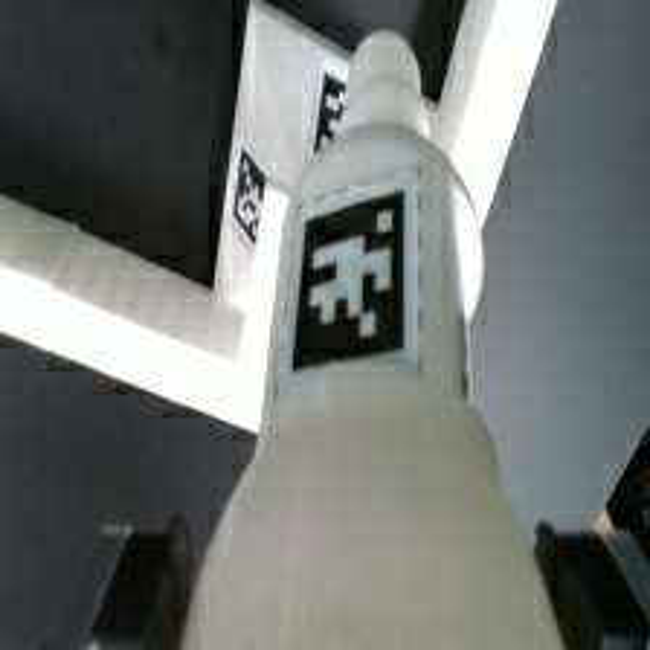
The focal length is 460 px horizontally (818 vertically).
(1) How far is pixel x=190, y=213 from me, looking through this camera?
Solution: Roughly 22.1 centimetres.
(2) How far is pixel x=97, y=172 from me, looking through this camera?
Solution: Roughly 21.4 centimetres.
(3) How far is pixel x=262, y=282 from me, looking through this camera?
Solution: Roughly 16.8 centimetres.
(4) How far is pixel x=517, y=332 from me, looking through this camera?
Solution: Roughly 24.9 centimetres.
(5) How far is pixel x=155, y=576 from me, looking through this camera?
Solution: Roughly 7.6 centimetres.
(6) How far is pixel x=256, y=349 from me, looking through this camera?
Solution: Roughly 18.2 centimetres.
